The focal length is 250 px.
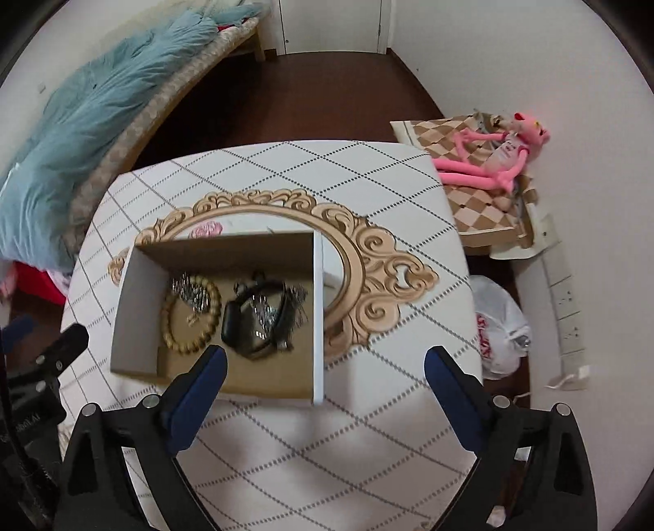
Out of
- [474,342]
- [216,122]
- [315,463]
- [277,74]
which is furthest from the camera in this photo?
[277,74]

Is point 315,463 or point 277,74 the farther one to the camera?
point 277,74

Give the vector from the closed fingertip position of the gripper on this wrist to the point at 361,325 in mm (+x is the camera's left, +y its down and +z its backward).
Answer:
(-32, 7, -95)

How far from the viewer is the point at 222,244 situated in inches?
7.63

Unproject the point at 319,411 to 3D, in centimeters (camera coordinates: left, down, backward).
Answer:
(0.5, 11.5, -19.6)

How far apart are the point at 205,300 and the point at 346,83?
1585 millimetres

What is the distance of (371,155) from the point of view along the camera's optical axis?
1.013ft

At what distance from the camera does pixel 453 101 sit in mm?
810

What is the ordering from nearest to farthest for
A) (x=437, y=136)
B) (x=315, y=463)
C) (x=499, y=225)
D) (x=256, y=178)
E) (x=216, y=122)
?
1. (x=315, y=463)
2. (x=256, y=178)
3. (x=499, y=225)
4. (x=437, y=136)
5. (x=216, y=122)

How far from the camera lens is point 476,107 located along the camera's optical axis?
65.8cm

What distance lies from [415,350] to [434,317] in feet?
0.122

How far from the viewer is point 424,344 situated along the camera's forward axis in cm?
21.5

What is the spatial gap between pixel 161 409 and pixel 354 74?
1891mm

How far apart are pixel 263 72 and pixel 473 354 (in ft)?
6.649

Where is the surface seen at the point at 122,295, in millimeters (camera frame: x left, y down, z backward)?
(177, 15, -168)

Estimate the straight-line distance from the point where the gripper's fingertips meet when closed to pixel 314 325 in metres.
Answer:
0.027

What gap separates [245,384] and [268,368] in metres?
0.027

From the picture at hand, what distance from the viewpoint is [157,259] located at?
21.2 cm

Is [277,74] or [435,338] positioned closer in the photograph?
[435,338]

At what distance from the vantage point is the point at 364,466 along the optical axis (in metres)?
0.174

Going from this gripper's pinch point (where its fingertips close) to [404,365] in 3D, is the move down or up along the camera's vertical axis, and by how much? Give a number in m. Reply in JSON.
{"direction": "down", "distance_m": 0.042}

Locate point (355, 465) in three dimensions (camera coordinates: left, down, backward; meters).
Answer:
(-0.027, 0.165, -0.175)

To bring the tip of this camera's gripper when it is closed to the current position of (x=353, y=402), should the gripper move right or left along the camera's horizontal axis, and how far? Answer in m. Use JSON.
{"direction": "right", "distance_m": 0.024}

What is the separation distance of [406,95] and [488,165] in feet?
3.300

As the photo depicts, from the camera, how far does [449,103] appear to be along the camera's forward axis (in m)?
0.852

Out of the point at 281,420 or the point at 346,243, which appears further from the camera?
the point at 346,243

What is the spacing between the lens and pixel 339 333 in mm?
222
